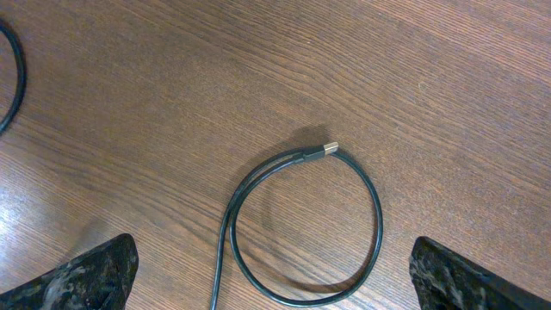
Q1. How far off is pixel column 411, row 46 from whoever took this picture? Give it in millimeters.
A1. 265 millimetres

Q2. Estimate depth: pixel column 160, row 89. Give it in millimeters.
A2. 268 millimetres

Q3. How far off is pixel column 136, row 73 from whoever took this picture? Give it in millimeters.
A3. 270 millimetres

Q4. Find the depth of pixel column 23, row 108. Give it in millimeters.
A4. 270 millimetres

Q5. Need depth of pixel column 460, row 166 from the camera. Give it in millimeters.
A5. 253 millimetres

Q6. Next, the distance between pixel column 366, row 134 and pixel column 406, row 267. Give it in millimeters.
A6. 124 millimetres

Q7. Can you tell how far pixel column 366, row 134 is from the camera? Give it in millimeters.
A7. 258 millimetres

